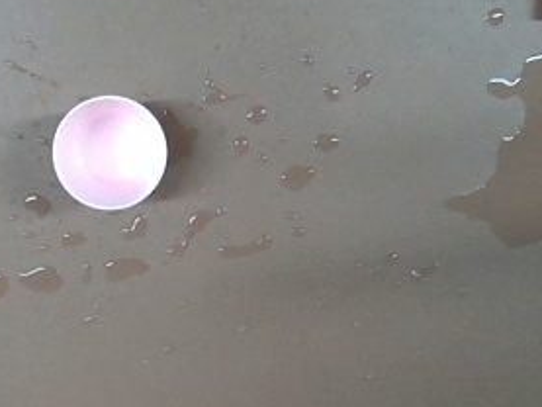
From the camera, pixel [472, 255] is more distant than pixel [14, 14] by 8.6 centimetres.
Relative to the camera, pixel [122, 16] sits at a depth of 57.5 centimetres.
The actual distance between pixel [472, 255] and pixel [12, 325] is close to 37.9 centimetres.
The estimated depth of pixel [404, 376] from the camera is 65.5 centimetres.
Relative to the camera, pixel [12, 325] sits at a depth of 59.5 centimetres.
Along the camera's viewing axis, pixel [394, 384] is 65.5 centimetres out.
